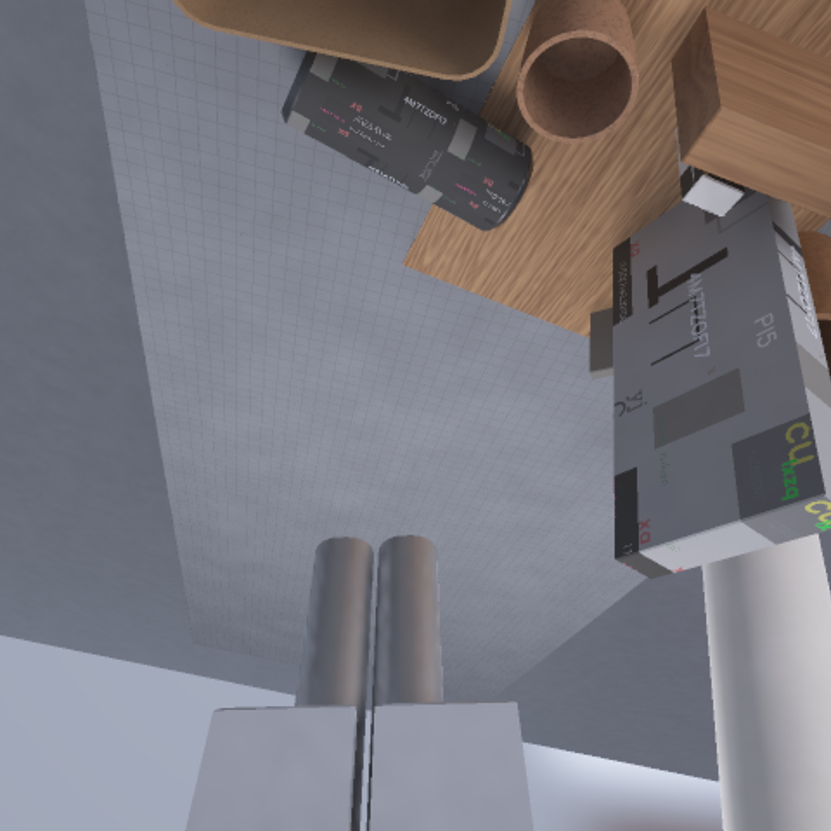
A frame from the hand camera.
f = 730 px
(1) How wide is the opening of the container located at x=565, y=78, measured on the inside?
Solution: approximately 50 millimeters
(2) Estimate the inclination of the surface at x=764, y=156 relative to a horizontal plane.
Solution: approximately 0 deg
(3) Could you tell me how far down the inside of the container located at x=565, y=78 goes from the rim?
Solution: approximately 47 millimeters
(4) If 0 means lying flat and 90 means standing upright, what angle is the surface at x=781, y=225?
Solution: approximately 90 deg
